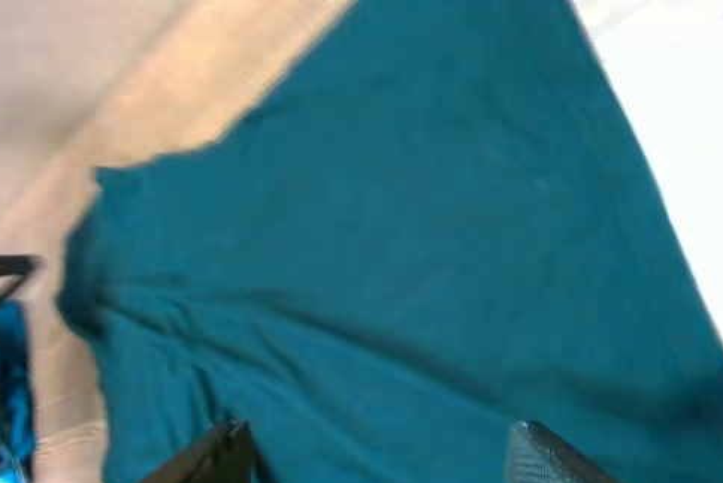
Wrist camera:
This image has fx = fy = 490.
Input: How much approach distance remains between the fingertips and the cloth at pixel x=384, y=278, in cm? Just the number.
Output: 23.5
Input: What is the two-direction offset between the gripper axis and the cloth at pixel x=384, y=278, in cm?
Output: 0.3 to the right, then 7.8 down
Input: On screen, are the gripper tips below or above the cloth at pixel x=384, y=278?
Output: below
